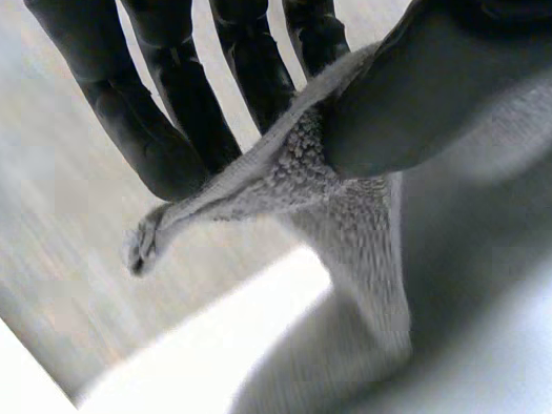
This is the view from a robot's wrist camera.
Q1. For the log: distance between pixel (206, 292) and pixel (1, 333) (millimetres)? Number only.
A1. 293

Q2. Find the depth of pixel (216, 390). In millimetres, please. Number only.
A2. 511

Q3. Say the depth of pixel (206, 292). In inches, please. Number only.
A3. 27

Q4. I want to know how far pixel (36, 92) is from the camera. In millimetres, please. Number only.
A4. 595

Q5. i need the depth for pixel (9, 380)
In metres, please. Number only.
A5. 0.56

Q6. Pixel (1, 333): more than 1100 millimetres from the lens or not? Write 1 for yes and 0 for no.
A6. 0

